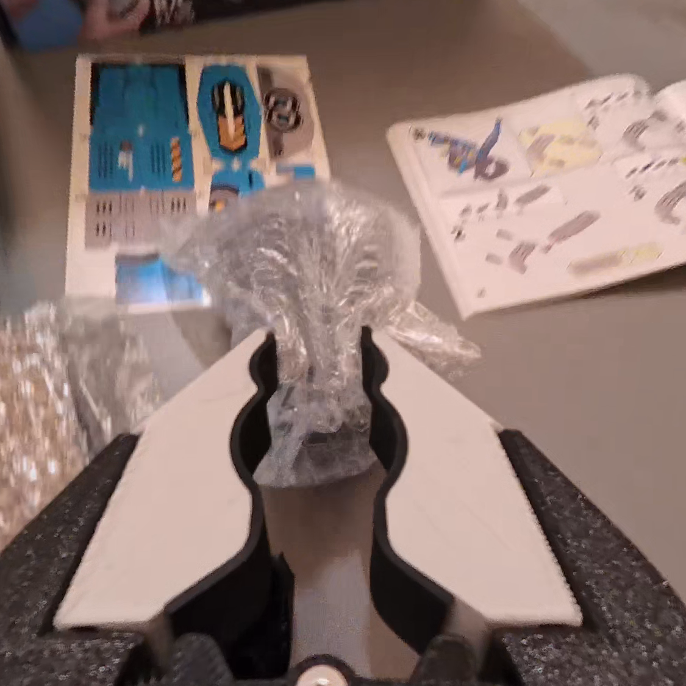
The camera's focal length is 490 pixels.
(1) If I'm looking through this camera, how far away is pixel column 535, row 127 in centimeters? Round it.
Solution: Approx. 30 cm.
(2) Tell me the distance between the camera and pixel column 213, row 191. Report lengths in centimeters. Round it.
Solution: Approx. 26 cm.
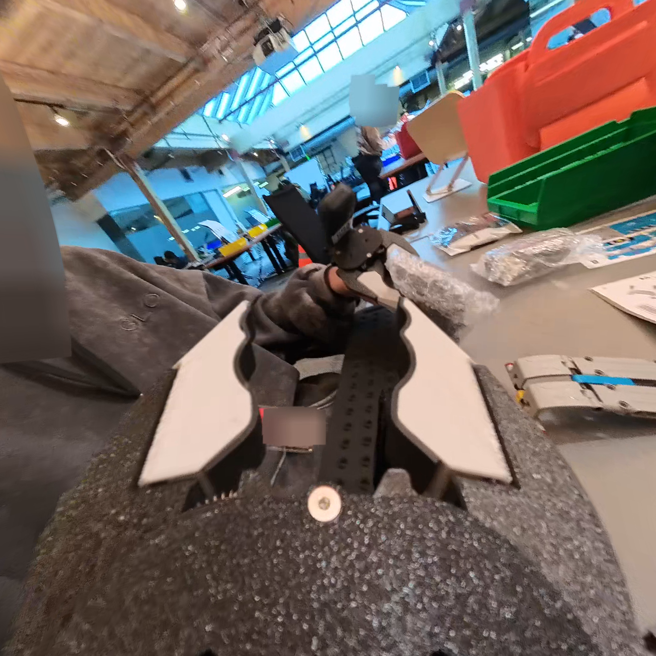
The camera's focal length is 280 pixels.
(3) If I'm looking through this camera, how far away is pixel column 222, row 372 in centimeters? Round it.
Solution: Approx. 9 cm.
(4) Tell me the distance between the camera and pixel column 445, row 195. Report lengths in centimeters. Round it.
Solution: Approx. 109 cm.
